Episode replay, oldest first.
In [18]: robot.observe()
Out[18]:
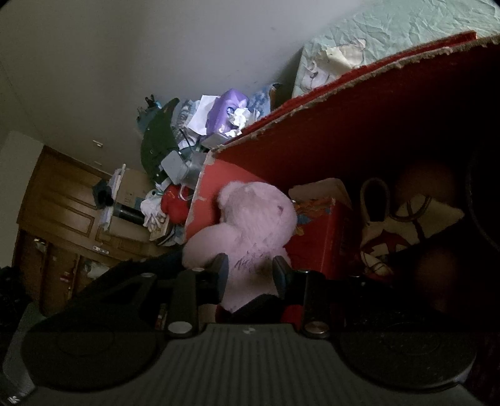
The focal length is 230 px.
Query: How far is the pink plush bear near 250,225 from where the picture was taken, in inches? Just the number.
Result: 6.4
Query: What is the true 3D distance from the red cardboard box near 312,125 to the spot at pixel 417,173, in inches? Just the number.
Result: 3.2
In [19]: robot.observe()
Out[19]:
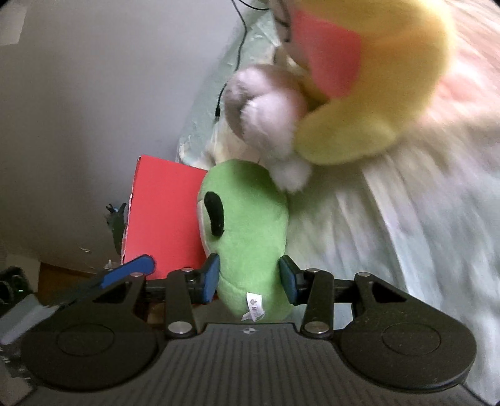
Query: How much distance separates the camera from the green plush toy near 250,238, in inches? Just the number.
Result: 5.7
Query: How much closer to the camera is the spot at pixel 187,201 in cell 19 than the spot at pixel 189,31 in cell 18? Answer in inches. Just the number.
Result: 6.7
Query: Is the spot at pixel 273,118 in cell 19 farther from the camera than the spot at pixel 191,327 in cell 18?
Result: yes
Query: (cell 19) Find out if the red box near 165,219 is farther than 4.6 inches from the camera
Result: yes
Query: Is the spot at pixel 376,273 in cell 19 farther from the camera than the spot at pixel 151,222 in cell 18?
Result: no
